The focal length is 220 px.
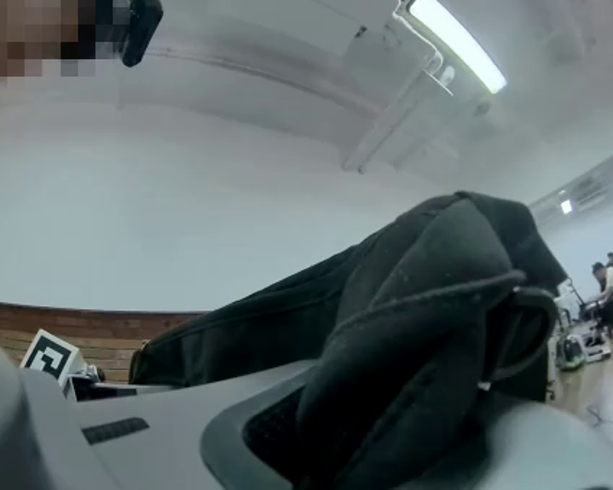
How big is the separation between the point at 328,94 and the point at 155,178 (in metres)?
1.491

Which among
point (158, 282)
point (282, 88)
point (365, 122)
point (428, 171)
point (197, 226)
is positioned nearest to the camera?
point (158, 282)

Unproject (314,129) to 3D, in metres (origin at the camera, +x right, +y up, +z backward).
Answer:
(0.049, 1.109, -1.986)

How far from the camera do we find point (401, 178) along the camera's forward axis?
94.65 inches

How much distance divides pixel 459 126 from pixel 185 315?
3028mm

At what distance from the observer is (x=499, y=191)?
83.75 inches

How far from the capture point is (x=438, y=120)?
1.818 metres

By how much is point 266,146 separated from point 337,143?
778 millimetres

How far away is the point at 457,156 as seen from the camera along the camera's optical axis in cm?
230.7

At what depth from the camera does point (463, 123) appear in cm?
185.8

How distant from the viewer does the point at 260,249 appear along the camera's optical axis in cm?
141.7

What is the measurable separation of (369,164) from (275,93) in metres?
1.094

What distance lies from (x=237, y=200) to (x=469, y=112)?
2.199 metres

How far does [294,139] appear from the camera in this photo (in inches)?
77.17

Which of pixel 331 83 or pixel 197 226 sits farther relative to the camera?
pixel 331 83

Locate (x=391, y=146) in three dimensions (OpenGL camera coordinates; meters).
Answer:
(0.893, 1.097, -2.174)

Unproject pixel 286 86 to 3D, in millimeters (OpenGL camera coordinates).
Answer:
(-200, 1291, -1600)

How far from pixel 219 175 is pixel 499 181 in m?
3.141

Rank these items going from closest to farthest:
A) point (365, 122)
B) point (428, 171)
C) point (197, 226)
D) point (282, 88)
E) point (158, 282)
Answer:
point (158, 282)
point (197, 226)
point (282, 88)
point (365, 122)
point (428, 171)

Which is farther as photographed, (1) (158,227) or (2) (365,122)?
(2) (365,122)

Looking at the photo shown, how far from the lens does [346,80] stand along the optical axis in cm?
169.8

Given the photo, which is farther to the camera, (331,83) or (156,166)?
(331,83)

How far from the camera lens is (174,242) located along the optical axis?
48.71 inches
